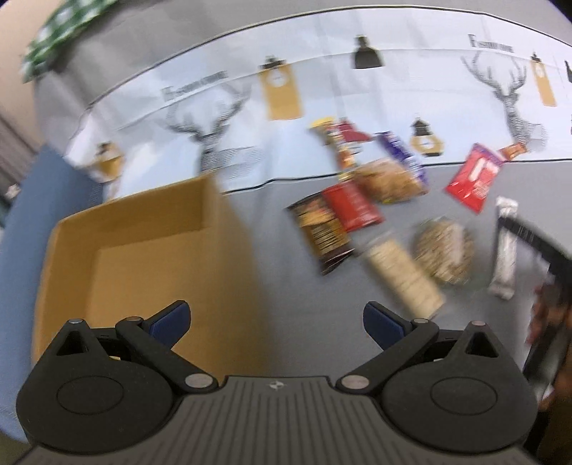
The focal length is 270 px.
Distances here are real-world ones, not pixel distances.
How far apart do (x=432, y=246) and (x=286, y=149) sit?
264mm

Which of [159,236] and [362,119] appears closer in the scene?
[159,236]

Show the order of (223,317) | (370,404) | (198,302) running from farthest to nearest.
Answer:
1. (198,302)
2. (223,317)
3. (370,404)

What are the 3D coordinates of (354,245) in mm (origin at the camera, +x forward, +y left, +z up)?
(325, -95, -9)

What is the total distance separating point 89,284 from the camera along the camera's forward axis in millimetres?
345

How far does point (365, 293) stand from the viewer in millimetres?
299

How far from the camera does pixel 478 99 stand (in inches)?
13.09

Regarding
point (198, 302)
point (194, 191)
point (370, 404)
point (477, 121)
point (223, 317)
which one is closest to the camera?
point (370, 404)

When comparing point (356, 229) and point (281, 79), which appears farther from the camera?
point (281, 79)

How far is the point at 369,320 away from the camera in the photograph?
0.410 feet

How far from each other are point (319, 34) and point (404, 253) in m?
0.378

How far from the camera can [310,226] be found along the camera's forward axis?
34.0 cm

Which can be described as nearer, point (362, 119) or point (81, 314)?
point (81, 314)

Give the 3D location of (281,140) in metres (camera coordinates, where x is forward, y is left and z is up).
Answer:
(0.417, -0.005, 0.162)

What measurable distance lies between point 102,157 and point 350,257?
500 mm

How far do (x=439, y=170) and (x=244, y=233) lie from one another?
0.308 metres

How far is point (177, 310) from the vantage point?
118mm

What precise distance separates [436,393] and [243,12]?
517mm

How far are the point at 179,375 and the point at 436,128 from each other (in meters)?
0.481

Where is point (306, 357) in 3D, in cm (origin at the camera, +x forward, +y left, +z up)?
(28.2, -3.2, -13.6)

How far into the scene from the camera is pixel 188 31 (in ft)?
1.130

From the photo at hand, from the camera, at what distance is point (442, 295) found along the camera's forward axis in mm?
272

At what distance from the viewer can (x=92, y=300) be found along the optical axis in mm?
338
